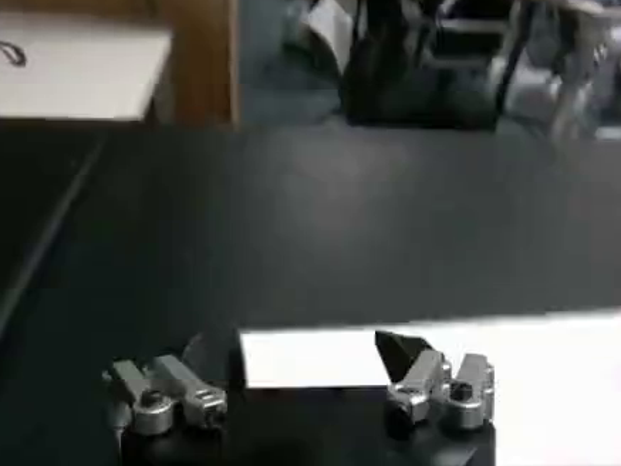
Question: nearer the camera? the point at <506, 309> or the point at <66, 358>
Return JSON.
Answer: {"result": "point at <66, 358>"}

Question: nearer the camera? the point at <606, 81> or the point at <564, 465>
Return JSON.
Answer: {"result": "point at <564, 465>"}

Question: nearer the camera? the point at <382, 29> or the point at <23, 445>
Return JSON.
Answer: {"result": "point at <23, 445>"}

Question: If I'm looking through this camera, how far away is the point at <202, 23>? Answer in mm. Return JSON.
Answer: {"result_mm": 996}

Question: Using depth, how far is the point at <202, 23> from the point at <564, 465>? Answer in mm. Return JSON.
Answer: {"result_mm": 1005}

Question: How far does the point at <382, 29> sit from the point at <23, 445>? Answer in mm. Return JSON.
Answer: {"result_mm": 1628}

